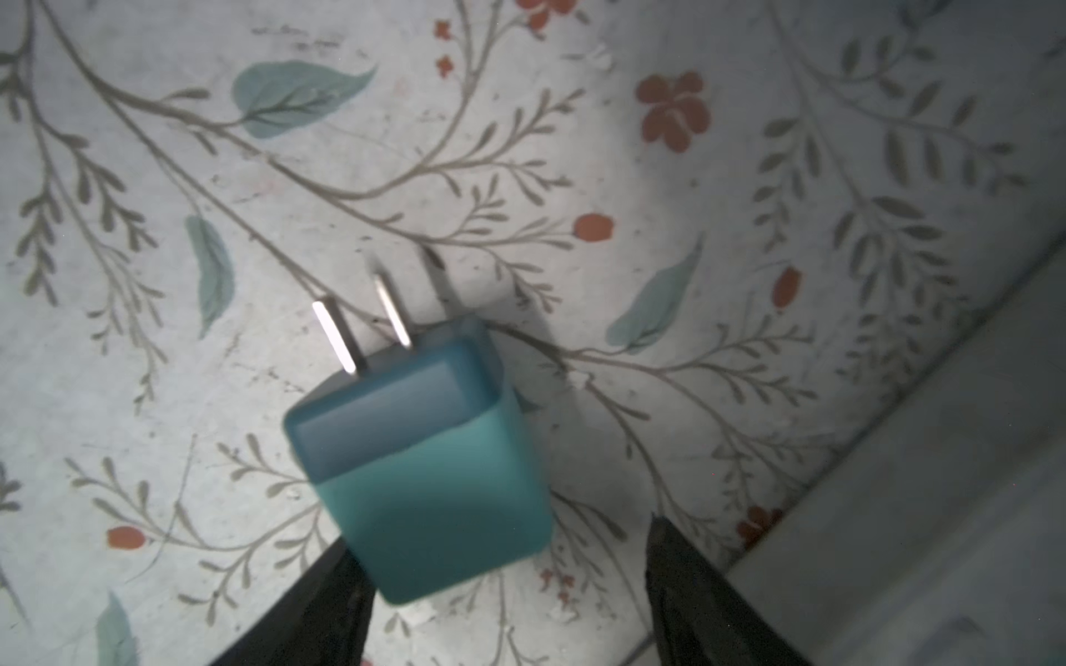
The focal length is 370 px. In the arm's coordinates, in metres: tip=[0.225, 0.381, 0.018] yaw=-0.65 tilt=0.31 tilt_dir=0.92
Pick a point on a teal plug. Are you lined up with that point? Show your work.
Teal plug: at (408, 435)
Where the gripper would land: (509, 516)
Gap right in the picture ≈ -0.018 m
Gap up in the picture ≈ 0.035 m
Picture right, in the arm's axes = (cos(yaw), sin(yaw)) = (cos(-0.65), sin(-0.65)) = (0.796, -0.605)
Picture up, in the arm's axes = (-sin(yaw), cos(yaw)) = (0.605, 0.796)
Move = gap right · picture right + gap up · picture up = -0.018 · (0.796, -0.605) + 0.035 · (0.605, 0.796) = (0.007, 0.039) m
Goal = tip + move = (0.225, 0.381) + (0.007, 0.039) = (0.232, 0.420) m
Distance to move = √(0.007² + 0.039²) = 0.040 m
Lined up (within 0.02 m)? 0.040 ≥ 0.02, so no
